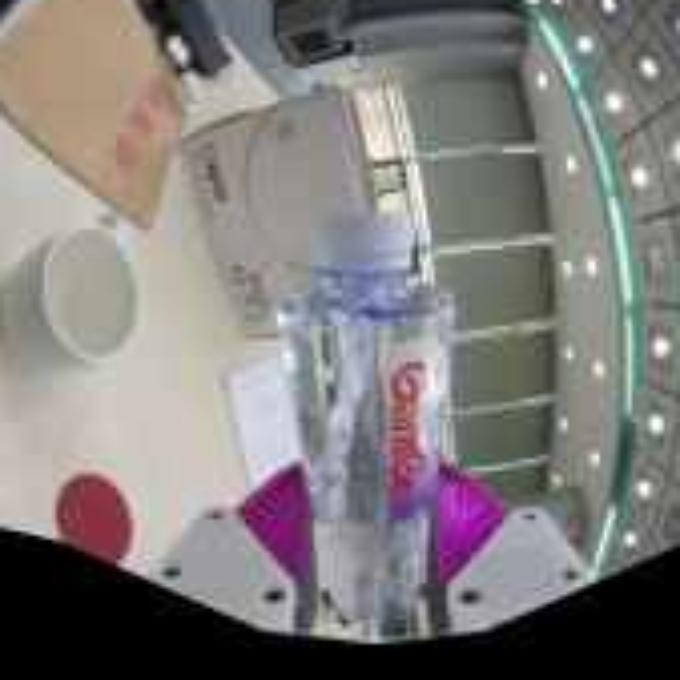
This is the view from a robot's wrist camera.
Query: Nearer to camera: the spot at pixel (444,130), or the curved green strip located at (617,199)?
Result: curved green strip located at (617,199)
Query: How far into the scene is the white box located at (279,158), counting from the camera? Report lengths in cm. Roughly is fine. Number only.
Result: 37
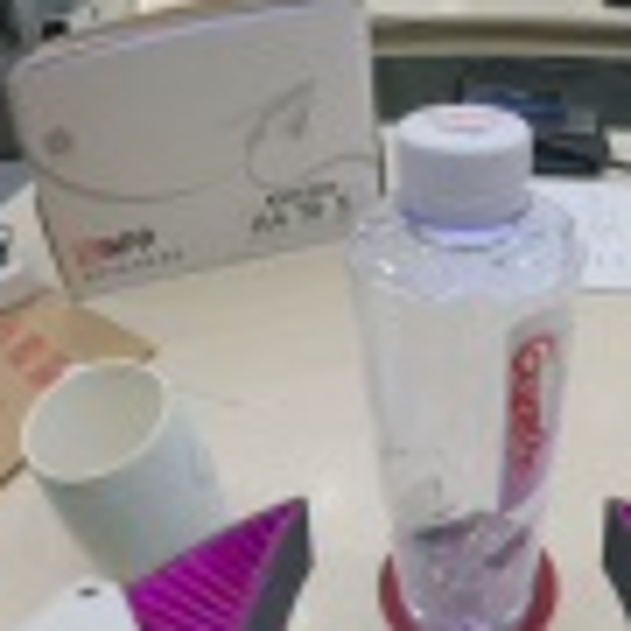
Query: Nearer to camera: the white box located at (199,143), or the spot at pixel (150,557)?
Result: spot at pixel (150,557)
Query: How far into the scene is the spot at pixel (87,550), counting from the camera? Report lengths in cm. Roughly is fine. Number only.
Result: 28
